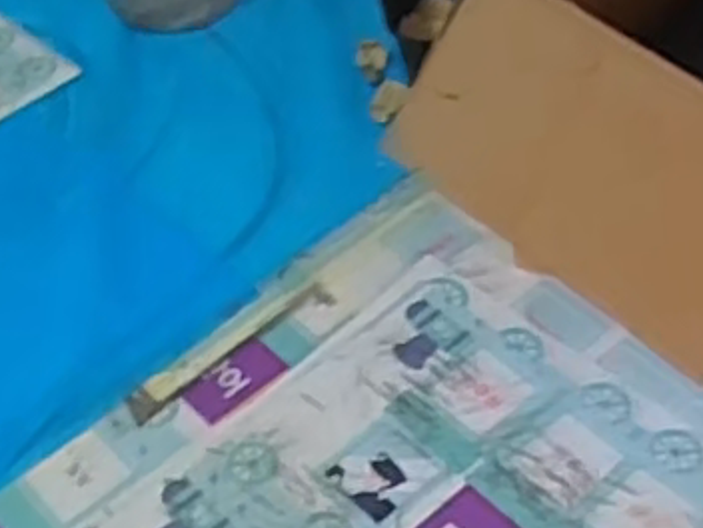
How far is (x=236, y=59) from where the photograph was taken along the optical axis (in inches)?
51.29

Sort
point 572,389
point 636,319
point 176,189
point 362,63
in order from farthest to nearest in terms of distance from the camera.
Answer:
point 362,63 > point 176,189 > point 572,389 > point 636,319

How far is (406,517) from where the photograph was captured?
87.6 cm

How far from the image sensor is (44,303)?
1.048 meters

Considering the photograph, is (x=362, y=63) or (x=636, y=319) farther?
(x=362, y=63)

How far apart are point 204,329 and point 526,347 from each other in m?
0.278

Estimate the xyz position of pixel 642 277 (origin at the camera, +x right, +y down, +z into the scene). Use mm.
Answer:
(211, 10, 860)

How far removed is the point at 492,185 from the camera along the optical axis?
912 mm

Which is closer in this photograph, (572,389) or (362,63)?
(572,389)

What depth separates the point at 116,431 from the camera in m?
0.946

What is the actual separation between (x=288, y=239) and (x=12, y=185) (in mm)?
298

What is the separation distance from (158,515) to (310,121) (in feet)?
1.596

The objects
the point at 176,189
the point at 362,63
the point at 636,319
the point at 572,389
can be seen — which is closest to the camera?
the point at 636,319

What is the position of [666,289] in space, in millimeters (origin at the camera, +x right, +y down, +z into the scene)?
(225, 18, 849)

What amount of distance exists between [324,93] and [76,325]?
38.5 cm

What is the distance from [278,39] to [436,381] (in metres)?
0.524

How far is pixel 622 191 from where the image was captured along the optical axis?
2.827 ft

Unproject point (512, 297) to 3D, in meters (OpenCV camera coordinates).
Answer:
(0.140, 0.029, 1.030)

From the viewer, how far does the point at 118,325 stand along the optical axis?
1.028m

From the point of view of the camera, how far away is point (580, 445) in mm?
918

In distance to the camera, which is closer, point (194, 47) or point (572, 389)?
point (572, 389)

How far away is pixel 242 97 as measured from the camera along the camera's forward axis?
1.248 meters

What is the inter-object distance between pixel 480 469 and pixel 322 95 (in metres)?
0.493
